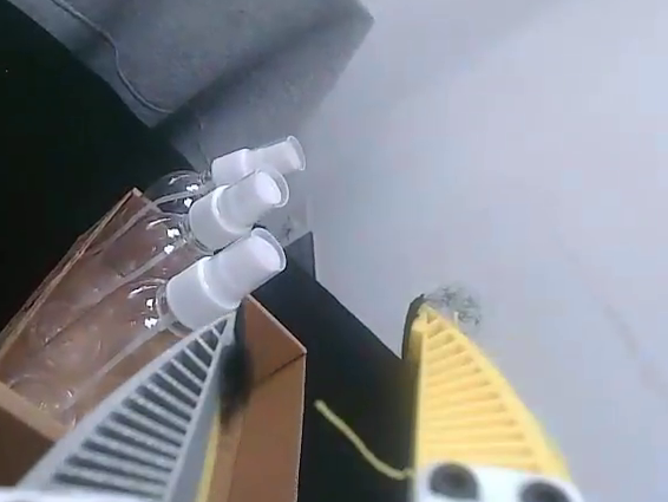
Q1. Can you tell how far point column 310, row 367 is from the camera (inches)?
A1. 18 inches

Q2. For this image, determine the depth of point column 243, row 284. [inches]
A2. 7 inches

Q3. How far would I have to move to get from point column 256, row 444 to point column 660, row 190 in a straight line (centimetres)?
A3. 90 centimetres

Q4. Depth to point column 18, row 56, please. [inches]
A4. 14 inches

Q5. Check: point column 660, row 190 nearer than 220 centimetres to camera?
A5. yes

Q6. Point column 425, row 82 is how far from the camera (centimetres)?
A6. 156 centimetres

